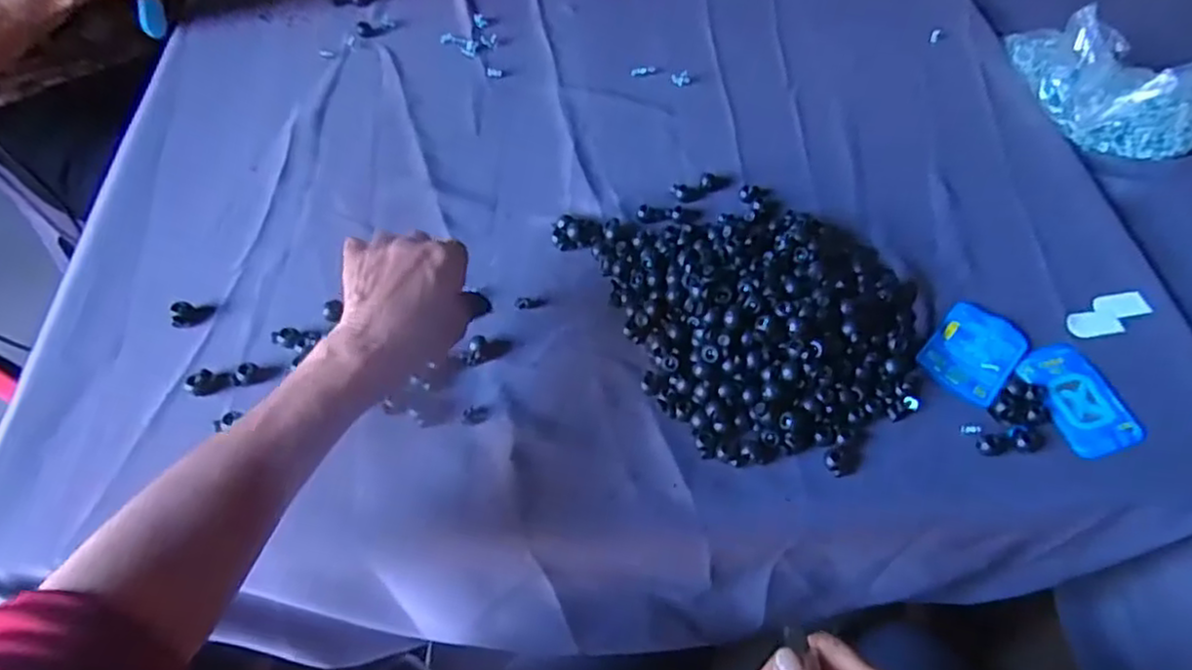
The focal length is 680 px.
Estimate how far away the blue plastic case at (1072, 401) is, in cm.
53.6
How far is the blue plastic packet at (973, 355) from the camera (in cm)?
54.6
